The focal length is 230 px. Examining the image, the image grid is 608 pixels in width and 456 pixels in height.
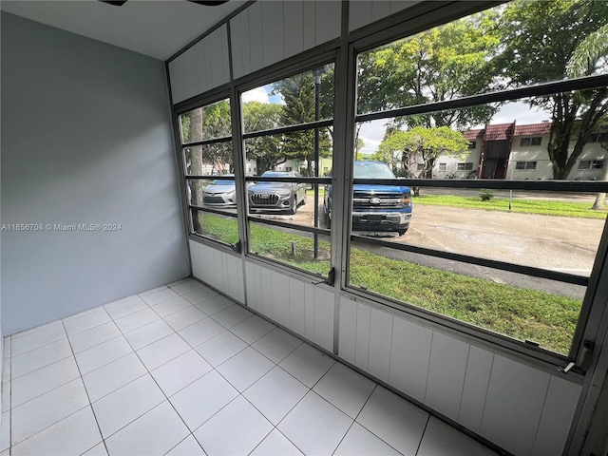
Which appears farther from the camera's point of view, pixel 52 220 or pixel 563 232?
pixel 52 220

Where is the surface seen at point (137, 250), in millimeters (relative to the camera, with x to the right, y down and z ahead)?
(-2042, 273, 2803)

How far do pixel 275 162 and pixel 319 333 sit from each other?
1.55 meters

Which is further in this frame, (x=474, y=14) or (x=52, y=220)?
(x=52, y=220)

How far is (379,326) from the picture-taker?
1.56 metres

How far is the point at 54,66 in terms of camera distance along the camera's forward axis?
6.92ft

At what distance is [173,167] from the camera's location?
9.74ft

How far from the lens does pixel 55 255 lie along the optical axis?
2301mm

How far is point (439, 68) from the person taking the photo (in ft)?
4.25

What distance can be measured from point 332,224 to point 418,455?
1370 millimetres

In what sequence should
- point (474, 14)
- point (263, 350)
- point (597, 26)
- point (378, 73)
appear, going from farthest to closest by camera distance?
1. point (263, 350)
2. point (378, 73)
3. point (474, 14)
4. point (597, 26)

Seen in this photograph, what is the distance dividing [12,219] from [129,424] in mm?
2128

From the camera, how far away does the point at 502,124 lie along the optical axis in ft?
3.69

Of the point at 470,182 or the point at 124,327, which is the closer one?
the point at 470,182

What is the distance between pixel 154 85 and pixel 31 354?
2896 mm

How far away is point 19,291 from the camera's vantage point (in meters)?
2.15

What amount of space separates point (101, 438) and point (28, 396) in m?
0.75

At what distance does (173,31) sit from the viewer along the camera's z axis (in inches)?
86.0

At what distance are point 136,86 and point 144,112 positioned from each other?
262 millimetres

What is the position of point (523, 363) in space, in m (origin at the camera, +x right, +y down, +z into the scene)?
(1.07, 0.66, 1.11)

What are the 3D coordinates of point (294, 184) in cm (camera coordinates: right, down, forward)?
(-9, -38, 202)

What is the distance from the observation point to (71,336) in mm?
2148

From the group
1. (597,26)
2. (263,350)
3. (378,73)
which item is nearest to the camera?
(597,26)
